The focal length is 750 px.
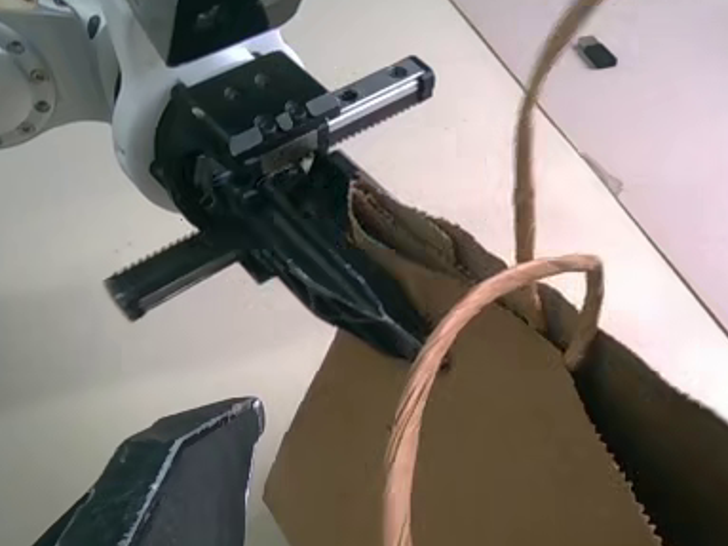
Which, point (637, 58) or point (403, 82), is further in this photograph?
point (637, 58)

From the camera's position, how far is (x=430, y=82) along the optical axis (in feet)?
0.755

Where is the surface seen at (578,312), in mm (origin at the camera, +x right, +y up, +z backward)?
(43, -8, -146)

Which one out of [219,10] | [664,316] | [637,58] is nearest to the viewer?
[219,10]

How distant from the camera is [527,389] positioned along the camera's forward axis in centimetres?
15.1

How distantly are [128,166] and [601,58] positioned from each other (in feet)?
1.127

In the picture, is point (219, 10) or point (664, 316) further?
point (664, 316)

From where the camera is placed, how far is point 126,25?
22.6 centimetres

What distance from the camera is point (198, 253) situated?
20.8cm

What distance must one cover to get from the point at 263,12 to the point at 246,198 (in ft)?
0.162

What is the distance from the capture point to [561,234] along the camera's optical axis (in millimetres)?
374

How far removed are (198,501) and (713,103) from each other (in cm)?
44.4

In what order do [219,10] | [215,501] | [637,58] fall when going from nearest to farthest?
[215,501], [219,10], [637,58]

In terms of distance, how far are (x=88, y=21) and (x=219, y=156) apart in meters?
0.076

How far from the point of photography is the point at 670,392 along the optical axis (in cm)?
13.0

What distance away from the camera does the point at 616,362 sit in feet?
0.455

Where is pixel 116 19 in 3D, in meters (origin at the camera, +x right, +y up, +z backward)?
(-0.070, 0.072, -0.230)

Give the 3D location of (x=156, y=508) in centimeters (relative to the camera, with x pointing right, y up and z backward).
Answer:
(-1.9, -2.2, -7.0)

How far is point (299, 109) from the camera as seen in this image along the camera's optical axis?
0.210 m

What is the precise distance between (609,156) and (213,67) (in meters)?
0.263

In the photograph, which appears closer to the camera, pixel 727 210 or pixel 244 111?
pixel 244 111

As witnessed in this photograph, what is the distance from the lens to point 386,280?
191mm
